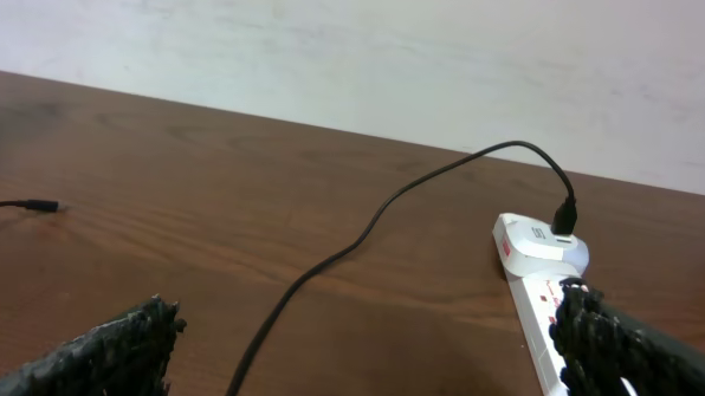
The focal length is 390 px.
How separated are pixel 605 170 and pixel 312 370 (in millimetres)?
568

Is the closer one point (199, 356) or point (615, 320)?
point (615, 320)

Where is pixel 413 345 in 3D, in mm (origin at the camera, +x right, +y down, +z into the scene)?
(46, 111, 289)

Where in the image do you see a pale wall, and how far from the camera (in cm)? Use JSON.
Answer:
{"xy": [359, 52], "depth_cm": 55.7}

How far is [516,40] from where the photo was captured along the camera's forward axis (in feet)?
1.714

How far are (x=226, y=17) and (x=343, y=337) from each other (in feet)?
1.590

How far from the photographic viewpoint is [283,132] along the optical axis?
590 mm

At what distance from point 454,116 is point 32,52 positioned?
69.0 cm

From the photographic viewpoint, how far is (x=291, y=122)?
62.9 centimetres

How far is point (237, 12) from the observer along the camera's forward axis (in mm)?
547

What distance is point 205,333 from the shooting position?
28.0cm

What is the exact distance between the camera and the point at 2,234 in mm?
345

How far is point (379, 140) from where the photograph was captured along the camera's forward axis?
0.605m

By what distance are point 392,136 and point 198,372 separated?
45.5 cm

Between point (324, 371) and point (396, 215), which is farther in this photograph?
point (396, 215)

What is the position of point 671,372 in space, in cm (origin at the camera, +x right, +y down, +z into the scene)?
(5.2, 2.8, 6.2)

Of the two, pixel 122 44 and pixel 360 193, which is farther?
pixel 122 44

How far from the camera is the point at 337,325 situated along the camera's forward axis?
298 mm
